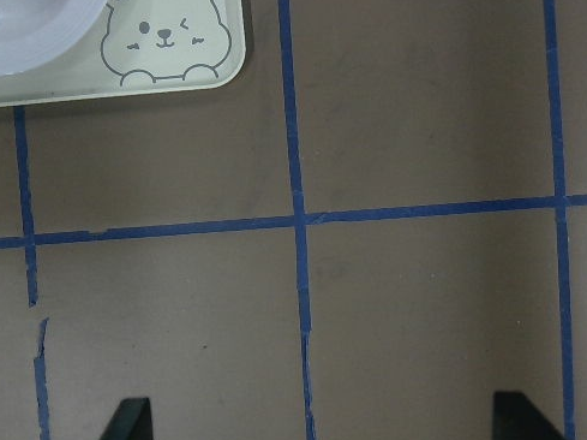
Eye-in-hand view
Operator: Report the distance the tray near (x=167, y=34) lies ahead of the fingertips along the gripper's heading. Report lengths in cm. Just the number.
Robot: 35.6
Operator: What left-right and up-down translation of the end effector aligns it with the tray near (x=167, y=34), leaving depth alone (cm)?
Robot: 11.1 left, 17.1 up
